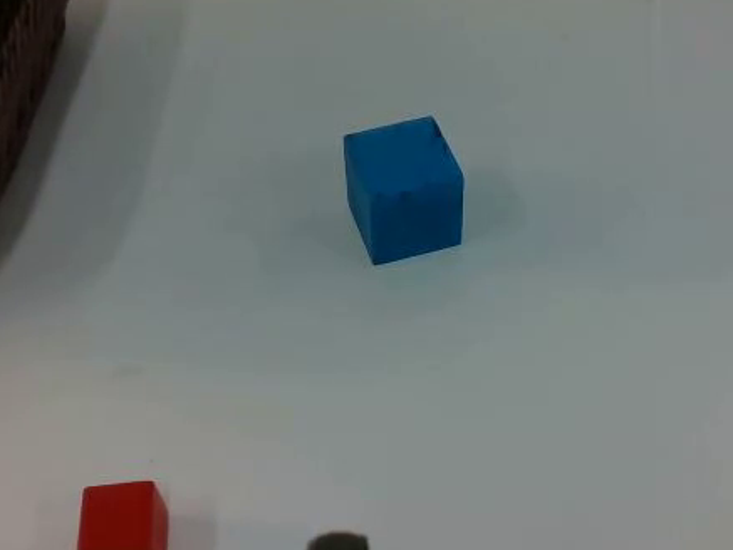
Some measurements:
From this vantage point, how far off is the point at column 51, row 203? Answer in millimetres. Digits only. 577
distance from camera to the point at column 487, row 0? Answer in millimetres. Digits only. 693
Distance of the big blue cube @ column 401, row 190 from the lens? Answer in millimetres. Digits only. 496
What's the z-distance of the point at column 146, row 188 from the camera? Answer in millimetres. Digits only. 582
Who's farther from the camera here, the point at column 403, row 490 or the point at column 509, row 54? point at column 509, row 54
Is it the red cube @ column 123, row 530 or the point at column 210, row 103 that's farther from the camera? point at column 210, row 103
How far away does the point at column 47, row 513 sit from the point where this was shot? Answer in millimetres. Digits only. 442
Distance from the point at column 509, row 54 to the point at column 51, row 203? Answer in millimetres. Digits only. 291
